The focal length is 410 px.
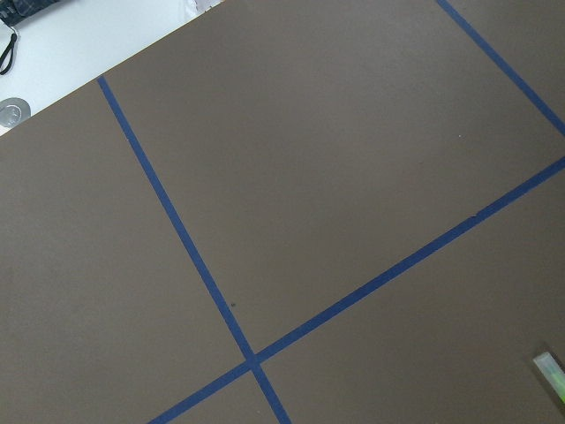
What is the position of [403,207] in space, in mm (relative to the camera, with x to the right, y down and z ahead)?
(127, -7, 434)

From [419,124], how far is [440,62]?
8.3 cm

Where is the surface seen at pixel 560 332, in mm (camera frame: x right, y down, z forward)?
(262, 112, 384)

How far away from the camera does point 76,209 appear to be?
1.579ft

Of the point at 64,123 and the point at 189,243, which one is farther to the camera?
the point at 64,123

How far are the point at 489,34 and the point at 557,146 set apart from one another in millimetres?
153

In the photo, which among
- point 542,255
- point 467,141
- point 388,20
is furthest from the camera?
point 388,20

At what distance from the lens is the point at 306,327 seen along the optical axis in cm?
41.4

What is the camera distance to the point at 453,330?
396 millimetres

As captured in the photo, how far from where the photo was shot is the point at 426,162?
17.47 inches

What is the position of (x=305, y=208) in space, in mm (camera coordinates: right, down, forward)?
(25, -5, 447)

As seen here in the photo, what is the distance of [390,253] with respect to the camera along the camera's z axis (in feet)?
1.388

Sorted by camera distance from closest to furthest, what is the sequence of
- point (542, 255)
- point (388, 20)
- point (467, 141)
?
point (542, 255) → point (467, 141) → point (388, 20)

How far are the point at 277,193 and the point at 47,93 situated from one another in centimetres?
45.7

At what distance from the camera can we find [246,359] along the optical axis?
1.356 ft

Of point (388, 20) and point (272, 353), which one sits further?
point (388, 20)

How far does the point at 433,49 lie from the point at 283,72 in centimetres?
17.7

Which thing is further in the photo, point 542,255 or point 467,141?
point 467,141

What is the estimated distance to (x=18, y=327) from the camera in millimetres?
452

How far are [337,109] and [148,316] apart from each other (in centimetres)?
31.1

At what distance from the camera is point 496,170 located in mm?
432

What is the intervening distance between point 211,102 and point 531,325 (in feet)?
1.372

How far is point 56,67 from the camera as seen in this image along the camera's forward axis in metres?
0.669
